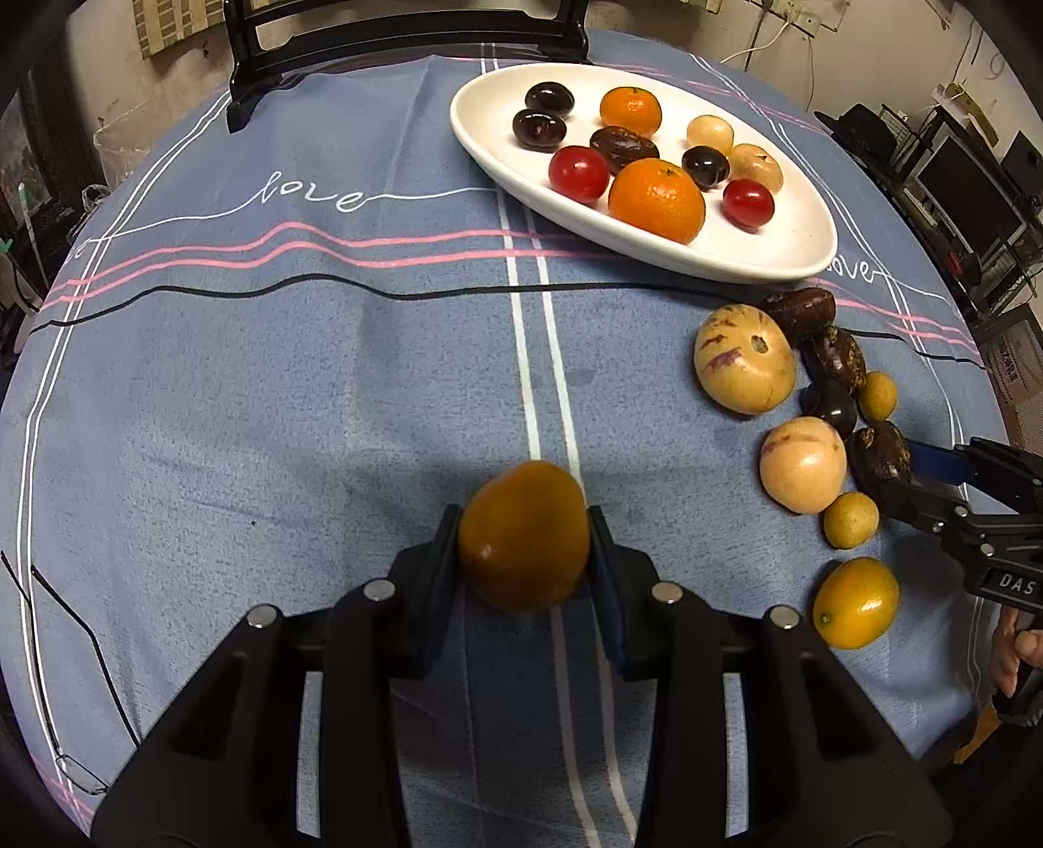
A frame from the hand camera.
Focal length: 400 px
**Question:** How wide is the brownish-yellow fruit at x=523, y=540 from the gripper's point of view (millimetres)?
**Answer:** Approximately 33 mm.

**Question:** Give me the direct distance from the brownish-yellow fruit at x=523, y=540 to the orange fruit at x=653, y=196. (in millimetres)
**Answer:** It's about 143 mm.

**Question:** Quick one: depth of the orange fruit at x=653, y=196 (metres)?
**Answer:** Estimated at 0.14 m.

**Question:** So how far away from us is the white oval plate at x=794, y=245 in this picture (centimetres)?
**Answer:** Estimated at 19 cm.

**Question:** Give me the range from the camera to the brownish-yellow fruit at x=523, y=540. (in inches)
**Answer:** Roughly 4 in.

